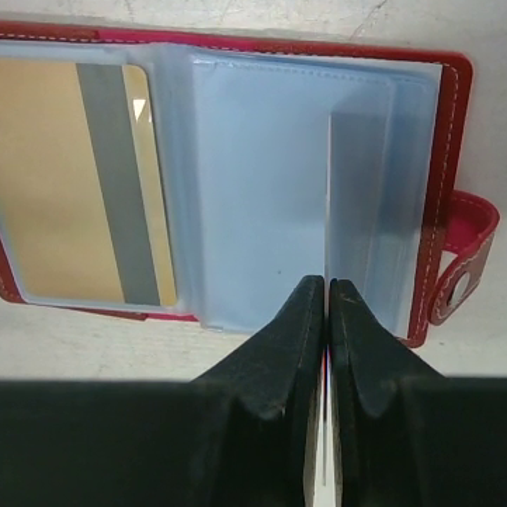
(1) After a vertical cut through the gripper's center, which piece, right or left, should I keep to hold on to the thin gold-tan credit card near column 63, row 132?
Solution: left
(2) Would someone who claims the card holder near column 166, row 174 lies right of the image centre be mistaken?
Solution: yes
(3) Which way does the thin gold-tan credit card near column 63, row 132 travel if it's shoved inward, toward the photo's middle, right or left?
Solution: right
